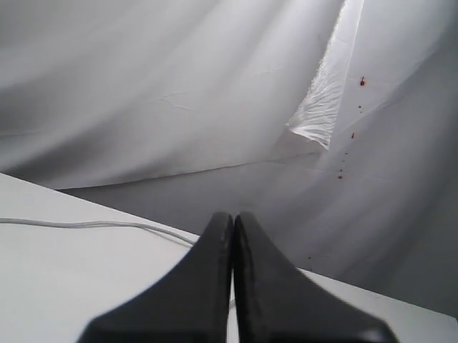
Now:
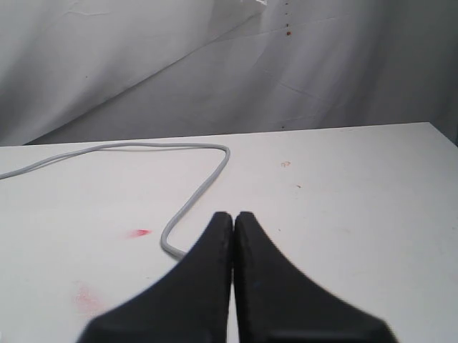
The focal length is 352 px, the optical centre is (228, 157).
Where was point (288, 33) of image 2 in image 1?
[340, 177]
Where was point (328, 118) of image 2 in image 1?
[356, 267]
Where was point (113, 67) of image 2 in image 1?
[178, 153]
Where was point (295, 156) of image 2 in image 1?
hidden
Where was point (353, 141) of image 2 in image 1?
[378, 310]
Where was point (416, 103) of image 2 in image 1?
[446, 283]
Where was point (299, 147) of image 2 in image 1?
hidden
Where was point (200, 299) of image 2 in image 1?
on the gripper
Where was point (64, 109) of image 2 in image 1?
[121, 172]
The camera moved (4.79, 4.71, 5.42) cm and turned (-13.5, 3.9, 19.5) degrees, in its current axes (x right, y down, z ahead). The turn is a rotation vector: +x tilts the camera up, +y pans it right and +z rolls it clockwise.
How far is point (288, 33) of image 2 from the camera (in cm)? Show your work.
Match in image 1: (340, 177)
Lens distortion: small
With the camera's turn undone = (340, 177) rotated by (13.5, -3.9, -19.5) degrees = (303, 60)
Shift in y = 60 - 33 = 27 px
Pixels from centre = 60 - 157 = -97 px
Depth = (focal length * move down - pixels from centre * move ahead) / shift = (352 * 4.71 - (-97) * 5.42) / 27 = (1657.92 - (-525.74)) / 27 = 2183.66 / 27 = 80.9 cm
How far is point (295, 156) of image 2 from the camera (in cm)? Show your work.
Match in image 1: hidden, so can't triangulate
Depth: about 56.5 cm
